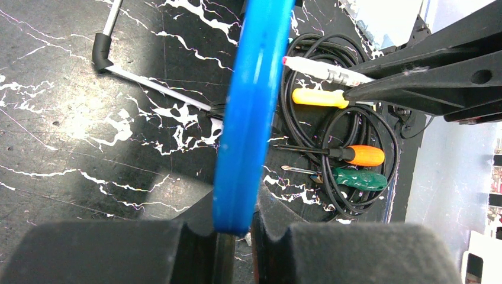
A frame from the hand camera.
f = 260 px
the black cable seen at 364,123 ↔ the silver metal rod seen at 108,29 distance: 32.0 cm
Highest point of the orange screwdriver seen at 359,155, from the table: 3.6 cm
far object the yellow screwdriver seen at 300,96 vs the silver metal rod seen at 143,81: the yellow screwdriver
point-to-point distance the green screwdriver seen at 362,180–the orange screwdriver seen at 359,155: 3.3 cm
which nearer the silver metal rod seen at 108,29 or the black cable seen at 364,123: the silver metal rod
